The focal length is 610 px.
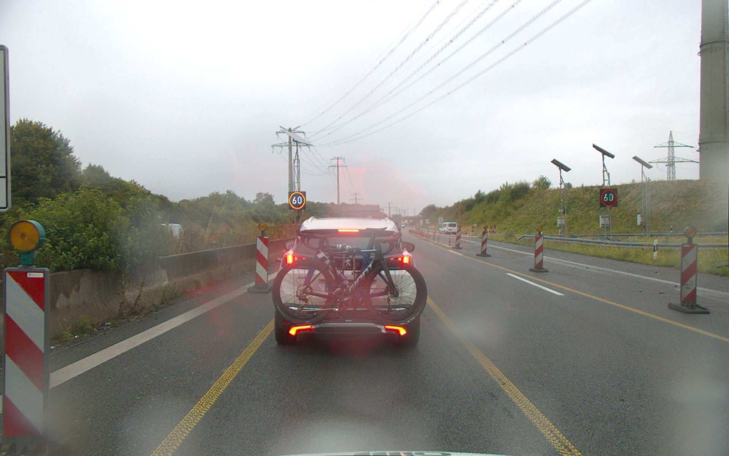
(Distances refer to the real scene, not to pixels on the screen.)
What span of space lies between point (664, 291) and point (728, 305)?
2.45 m

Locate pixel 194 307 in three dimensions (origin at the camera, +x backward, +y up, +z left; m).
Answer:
(-11.04, -1.42, 3.17)

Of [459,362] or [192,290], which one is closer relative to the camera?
[459,362]

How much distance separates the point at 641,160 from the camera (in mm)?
46874

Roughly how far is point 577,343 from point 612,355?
0.76m

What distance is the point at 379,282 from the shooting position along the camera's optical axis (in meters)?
7.11

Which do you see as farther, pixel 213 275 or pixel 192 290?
pixel 213 275

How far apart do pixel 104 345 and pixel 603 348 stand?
5.96 m

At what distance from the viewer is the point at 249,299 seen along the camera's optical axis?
13.1 m

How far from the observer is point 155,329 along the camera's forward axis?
28.6ft

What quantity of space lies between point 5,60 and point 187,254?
6210 millimetres

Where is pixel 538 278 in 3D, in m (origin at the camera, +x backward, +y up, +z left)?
(-17.62, -1.48, -4.84)

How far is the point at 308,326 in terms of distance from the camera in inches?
251

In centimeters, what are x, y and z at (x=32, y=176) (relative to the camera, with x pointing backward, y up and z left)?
(-802, 60, 443)

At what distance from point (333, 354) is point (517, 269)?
1538 cm

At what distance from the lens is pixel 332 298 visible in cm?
701

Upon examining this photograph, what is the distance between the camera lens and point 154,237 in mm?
11027

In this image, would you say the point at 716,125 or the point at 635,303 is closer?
the point at 635,303

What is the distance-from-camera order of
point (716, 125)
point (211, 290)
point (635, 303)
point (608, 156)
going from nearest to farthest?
point (635, 303)
point (211, 290)
point (608, 156)
point (716, 125)

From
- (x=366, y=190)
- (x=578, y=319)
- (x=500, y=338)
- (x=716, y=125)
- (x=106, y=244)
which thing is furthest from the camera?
(x=716, y=125)

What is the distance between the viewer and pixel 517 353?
7.27 m

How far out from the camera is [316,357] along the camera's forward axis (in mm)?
6297

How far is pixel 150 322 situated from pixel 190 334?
4.74 feet
